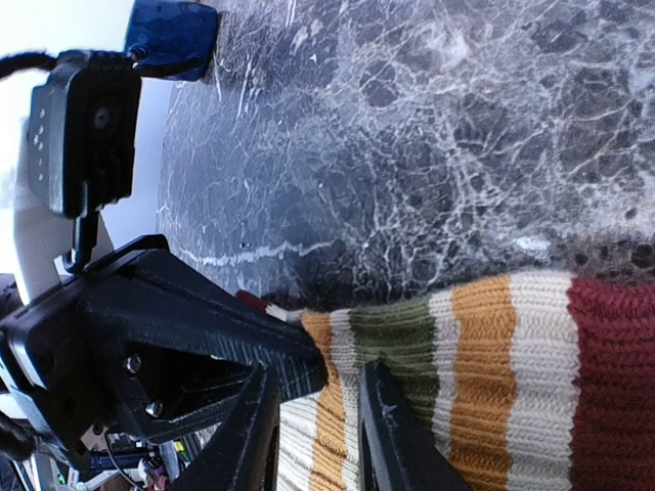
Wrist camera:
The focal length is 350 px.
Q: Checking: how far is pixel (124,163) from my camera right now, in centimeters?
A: 10.7 centimeters
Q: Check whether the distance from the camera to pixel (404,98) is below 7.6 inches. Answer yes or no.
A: Yes
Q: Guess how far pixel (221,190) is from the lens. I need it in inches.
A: 9.0 inches
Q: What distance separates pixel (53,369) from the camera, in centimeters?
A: 8.2 centimeters
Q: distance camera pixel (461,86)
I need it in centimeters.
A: 7.3 centimeters
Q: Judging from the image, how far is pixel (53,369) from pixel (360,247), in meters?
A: 0.103 meters
